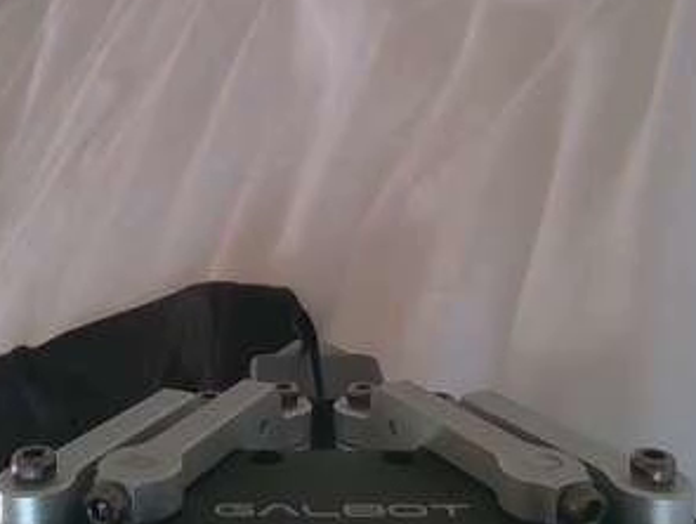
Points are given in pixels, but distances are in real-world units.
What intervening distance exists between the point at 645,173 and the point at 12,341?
0.348 m

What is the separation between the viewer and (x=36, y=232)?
0.558 meters

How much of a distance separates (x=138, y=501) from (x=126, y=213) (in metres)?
0.385

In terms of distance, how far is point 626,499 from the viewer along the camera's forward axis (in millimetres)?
128

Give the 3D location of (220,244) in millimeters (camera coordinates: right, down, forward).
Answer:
(-59, -8, 423)

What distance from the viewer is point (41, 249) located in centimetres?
53.7

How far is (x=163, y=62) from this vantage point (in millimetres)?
601

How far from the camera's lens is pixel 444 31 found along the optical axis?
0.394m

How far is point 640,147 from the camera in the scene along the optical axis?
0.269 meters

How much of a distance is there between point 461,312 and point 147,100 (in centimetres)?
34.9

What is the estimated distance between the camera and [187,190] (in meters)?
0.469

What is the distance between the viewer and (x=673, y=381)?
22.3 cm

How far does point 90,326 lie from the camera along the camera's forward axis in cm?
44.0

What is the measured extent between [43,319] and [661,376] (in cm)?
33.9

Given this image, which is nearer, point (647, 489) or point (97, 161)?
point (647, 489)

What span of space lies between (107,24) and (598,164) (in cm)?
61.2

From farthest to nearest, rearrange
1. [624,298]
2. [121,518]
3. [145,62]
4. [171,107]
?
[145,62]
[171,107]
[624,298]
[121,518]

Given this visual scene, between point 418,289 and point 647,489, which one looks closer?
point 647,489

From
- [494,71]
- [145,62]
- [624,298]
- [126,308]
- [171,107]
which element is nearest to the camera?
[624,298]

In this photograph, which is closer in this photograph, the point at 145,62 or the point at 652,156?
the point at 652,156

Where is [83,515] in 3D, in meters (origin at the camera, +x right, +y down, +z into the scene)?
(-0.036, 0.034, 0.125)

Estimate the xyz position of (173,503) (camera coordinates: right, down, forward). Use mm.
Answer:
(-24, 32, 126)

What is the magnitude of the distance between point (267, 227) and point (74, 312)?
0.124 meters
